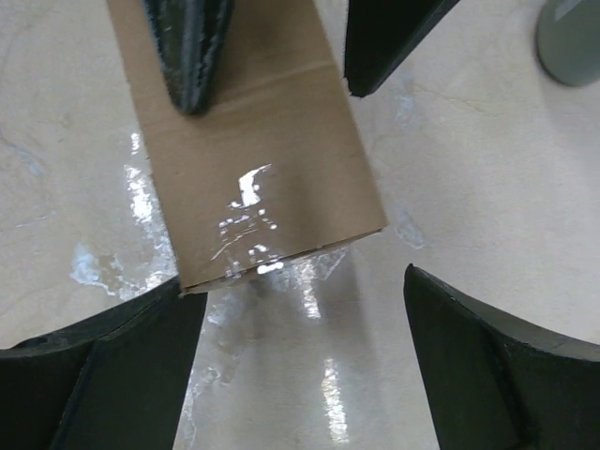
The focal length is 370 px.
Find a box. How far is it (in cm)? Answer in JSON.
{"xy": [263, 178], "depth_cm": 10.5}
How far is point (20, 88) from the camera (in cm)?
21.2
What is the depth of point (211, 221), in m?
0.103
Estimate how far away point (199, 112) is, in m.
0.105
